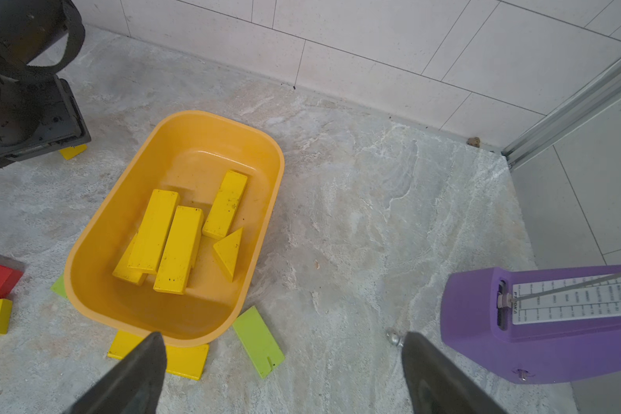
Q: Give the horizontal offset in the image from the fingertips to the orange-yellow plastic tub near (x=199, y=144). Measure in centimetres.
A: left by 12.7
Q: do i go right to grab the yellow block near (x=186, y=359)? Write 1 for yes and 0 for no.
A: 0
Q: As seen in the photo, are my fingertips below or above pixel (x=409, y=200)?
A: below
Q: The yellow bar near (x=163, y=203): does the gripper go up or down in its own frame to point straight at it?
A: down
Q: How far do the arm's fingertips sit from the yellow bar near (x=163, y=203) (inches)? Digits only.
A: 10.4
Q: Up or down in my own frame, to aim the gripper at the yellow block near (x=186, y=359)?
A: down
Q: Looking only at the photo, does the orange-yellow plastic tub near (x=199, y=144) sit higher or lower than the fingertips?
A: higher
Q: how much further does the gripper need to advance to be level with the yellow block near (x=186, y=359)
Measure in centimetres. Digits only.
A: 10.0
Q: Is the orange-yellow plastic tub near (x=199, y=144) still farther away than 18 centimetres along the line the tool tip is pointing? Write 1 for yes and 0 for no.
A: 1
